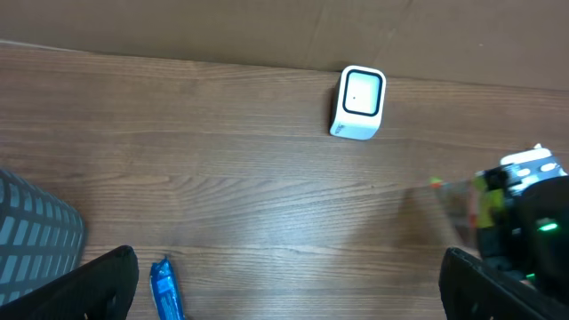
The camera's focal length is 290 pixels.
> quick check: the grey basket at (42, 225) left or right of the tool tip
Left
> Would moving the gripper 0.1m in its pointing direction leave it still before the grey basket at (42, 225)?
Yes
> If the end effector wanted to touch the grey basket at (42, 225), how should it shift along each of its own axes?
Left 0.284m; down 0.141m; forward 0.193m
